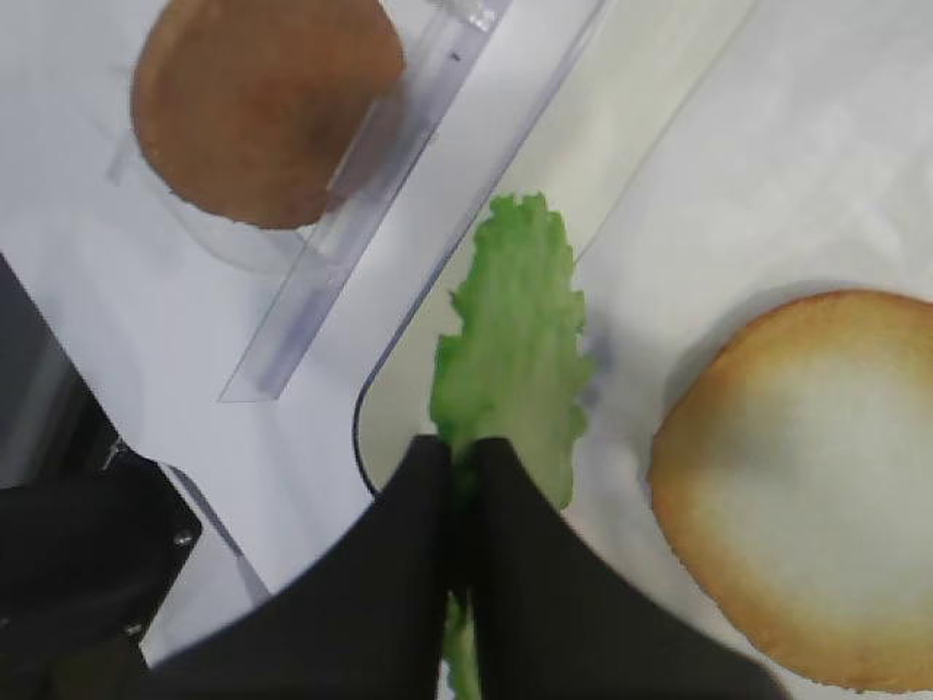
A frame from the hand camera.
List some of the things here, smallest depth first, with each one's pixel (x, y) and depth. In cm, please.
1. round bread bun: [792, 481]; 18.7 cm
2. white paper sheet: [802, 164]; 20.3 cm
3. white cutting board: [645, 57]; 22.4 cm
4. round bread bun: [248, 110]; 23.2 cm
5. clear plastic container: [397, 130]; 27.6 cm
6. clear plastic container: [442, 40]; 27.6 cm
7. white paper sheet: [156, 324]; 37.4 cm

